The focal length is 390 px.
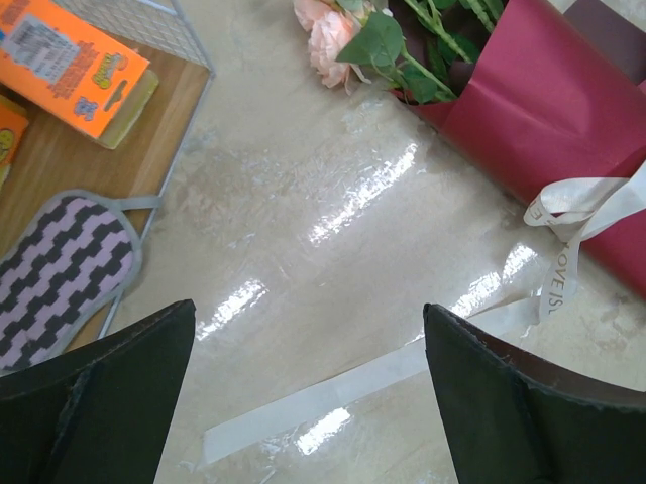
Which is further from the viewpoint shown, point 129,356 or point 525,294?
point 525,294

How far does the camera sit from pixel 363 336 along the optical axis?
33.1 cm

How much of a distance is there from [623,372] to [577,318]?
0.195 feet

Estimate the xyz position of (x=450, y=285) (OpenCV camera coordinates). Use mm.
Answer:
(104, 35, 337)

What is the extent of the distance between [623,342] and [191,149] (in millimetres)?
410

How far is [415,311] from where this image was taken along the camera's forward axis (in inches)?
13.16

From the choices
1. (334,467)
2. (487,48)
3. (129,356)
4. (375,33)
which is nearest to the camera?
(129,356)

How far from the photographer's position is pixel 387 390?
1.074 ft

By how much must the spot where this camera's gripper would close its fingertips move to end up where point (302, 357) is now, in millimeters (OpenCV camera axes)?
(-15, 69, 180)

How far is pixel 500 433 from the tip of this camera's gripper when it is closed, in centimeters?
8.0

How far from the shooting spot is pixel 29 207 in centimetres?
32.3

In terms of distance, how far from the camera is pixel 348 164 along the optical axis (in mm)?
345

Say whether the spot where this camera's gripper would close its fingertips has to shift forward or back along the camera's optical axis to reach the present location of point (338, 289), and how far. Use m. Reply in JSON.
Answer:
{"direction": "forward", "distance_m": 0.186}

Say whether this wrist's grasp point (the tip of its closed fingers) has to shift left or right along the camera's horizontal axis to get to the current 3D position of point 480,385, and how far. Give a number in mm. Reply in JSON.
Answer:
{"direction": "right", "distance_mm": 45}

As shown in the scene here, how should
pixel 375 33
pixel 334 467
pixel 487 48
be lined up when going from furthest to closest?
pixel 334 467
pixel 375 33
pixel 487 48

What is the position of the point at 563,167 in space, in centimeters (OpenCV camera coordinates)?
(16.9, -5.6, 28.1)

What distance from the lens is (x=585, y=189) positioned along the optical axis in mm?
281

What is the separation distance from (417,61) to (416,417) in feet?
1.009

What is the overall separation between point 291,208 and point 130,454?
257 mm

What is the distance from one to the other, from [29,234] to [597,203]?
1.403 ft

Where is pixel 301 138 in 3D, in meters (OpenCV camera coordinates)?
(-0.025, -0.094, 0.346)

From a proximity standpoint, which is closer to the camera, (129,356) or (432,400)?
(129,356)

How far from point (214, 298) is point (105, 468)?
248 millimetres

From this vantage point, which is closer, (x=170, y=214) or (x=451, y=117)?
(x=451, y=117)

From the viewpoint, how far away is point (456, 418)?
111 mm

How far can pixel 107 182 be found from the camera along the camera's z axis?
0.325 meters

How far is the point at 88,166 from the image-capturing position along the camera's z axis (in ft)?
1.070
